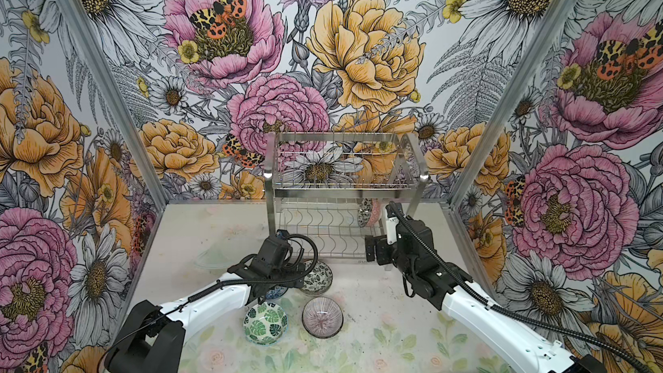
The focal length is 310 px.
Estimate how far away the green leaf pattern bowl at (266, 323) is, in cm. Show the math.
True size ≈ 12.5 cm
Opposite edges: (243, 323), (288, 323)
Apparent size = 288 − 243 = 45 px
Depth = focal length × true size / apparent size = 310 × 12.5 / 45 = 86.1 cm
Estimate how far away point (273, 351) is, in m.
0.858
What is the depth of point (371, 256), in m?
0.762
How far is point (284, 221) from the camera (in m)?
1.137
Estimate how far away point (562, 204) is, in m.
0.782
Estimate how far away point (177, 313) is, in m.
0.481
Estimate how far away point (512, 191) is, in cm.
96.0
